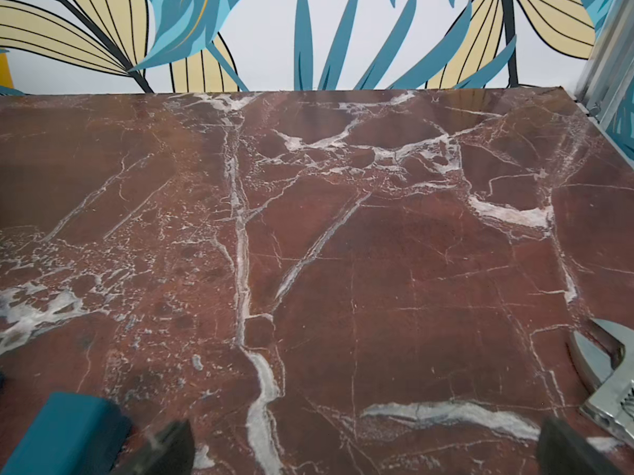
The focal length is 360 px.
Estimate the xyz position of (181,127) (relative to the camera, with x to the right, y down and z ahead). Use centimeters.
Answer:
(-13.0, -10.1, 37.0)

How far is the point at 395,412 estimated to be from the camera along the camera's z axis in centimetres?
18.1

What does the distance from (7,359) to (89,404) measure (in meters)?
0.09

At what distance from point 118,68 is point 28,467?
39.3 centimetres

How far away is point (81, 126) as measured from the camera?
1.248 ft

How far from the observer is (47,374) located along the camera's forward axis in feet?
0.71

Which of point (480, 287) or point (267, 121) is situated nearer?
point (480, 287)

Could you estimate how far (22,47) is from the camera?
42.3cm

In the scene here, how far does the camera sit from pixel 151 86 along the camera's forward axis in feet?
1.45

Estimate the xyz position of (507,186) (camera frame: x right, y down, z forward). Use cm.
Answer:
(16.0, -4.0, 28.2)

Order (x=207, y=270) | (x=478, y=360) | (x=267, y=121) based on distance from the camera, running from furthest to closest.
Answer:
(x=267, y=121), (x=207, y=270), (x=478, y=360)

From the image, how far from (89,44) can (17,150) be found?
0.441 ft

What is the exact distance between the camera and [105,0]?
1.273 feet

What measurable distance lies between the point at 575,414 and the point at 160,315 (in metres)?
0.24

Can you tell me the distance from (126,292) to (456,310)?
0.21 m

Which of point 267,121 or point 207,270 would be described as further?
point 267,121

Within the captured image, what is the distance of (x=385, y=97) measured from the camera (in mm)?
386

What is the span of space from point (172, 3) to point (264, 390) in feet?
1.22

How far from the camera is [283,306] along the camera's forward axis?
0.23 meters

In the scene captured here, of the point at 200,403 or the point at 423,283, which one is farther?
the point at 423,283

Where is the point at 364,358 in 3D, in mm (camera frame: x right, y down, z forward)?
(28, 64, 201)

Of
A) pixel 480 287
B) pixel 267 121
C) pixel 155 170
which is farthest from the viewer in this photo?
pixel 267 121

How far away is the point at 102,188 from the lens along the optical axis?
31.6 centimetres
